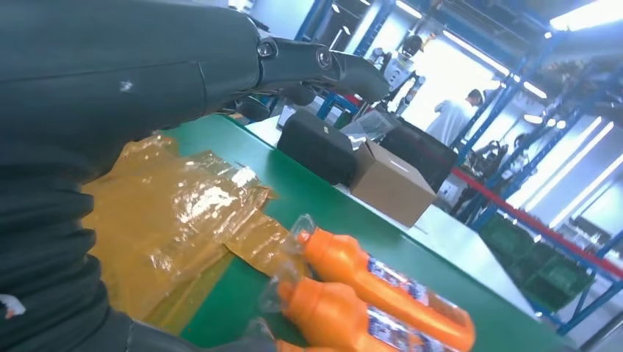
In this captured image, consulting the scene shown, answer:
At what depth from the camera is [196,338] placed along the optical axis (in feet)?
0.951

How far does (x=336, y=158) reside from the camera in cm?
84.0
